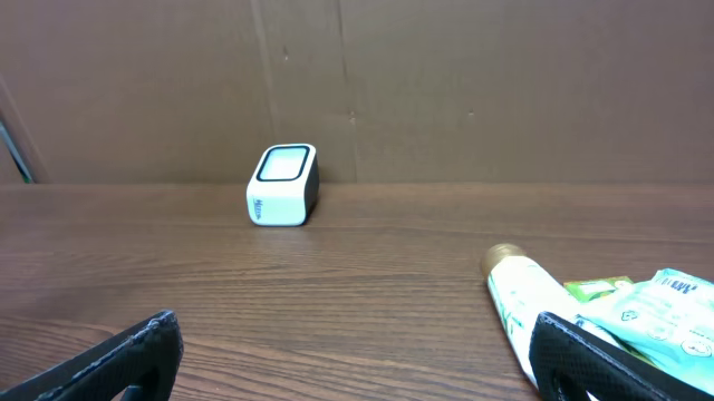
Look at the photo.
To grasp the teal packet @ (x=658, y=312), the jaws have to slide right.
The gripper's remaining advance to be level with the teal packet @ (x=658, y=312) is 4.5 in.
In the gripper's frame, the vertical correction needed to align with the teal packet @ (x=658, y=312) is 3.8 in down.
